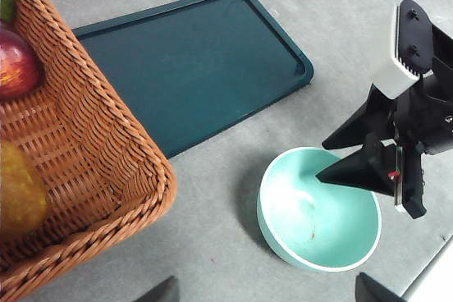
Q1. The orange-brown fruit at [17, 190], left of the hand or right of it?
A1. Left.

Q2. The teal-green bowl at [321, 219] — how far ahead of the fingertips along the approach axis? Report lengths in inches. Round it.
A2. 10 inches in the pointing direction.

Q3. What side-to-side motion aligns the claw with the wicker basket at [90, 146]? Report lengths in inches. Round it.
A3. 6 inches to the left or so.

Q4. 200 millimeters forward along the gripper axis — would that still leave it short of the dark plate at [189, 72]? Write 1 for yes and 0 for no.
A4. 1

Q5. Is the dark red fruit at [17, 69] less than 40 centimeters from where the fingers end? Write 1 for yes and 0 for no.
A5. 1

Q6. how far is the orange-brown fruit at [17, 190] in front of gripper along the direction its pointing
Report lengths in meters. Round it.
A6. 0.13 meters forward.

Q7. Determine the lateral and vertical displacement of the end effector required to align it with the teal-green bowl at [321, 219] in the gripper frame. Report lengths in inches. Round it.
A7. It's 2 inches to the right and 4 inches down.

